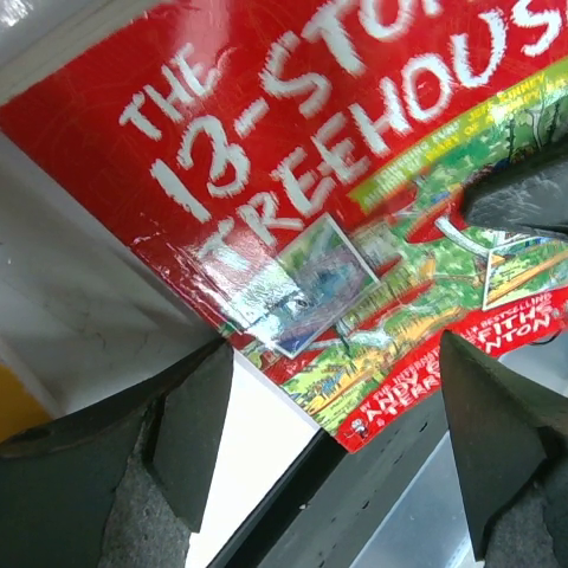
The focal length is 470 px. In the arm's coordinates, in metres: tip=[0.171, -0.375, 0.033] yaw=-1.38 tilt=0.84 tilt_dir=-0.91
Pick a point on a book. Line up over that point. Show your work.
Book: at (279, 153)
Where the gripper would land: (322, 337)
Error right in the image ≈ -0.013 m
Error up in the image ≈ 0.064 m
Image right, in the arm's axes = (cos(yaw), sin(yaw)) = (cos(-1.38), sin(-1.38)) = (0.190, -0.982)
Image up, in the arm's axes = (-sin(yaw), cos(yaw)) = (0.982, 0.190)
Move = error right × image right + error up × image up = -0.013 × (0.190, -0.982) + 0.064 × (0.982, 0.190) = (0.060, 0.025) m
Target = tip + move = (0.171, -0.375) + (0.060, 0.025) = (0.231, -0.350) m
Distance to move = √(0.060² + 0.025²) = 0.065 m
Already lined up (within 0.02 m)? 0.065 ≥ 0.02, so no
